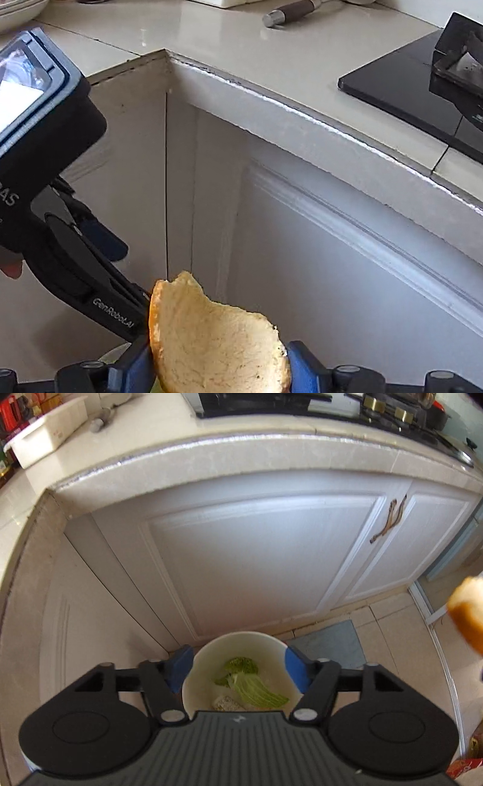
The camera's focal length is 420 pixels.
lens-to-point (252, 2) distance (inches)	24
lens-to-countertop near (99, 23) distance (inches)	20
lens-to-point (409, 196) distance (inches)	13
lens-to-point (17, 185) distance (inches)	6
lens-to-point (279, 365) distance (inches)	5
